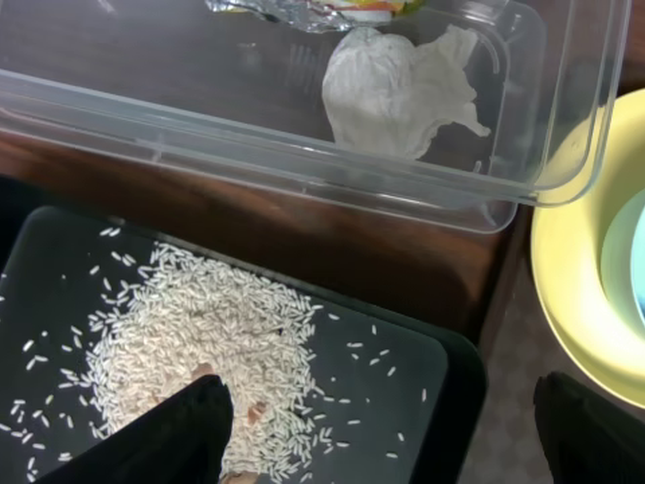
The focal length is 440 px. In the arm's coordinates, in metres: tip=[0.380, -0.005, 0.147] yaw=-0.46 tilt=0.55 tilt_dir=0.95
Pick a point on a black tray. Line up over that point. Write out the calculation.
Black tray: pixel (2, 213)
Where the gripper would land: (350, 324)
Error right in the image ≈ -0.183 m
Error up in the image ≈ 0.058 m
Image right, in the arm's axes = (cos(yaw), sin(yaw)) = (cos(-0.46), sin(-0.46)) = (0.896, -0.444)
Image up, in the arm's axes = (-sin(yaw), cos(yaw)) = (0.444, 0.896)
Move = error right · image right + error up · image up = -0.183 · (0.896, -0.444) + 0.058 · (0.444, 0.896) = (-0.138, 0.133) m
Target = tip + move = (0.380, -0.005) + (-0.138, 0.133) = (0.242, 0.128) m
Distance to move = √((-0.138)² + 0.133²) = 0.192 m
Lined up before moving (within 0.02 m)? 0.192 ≥ 0.02, so no
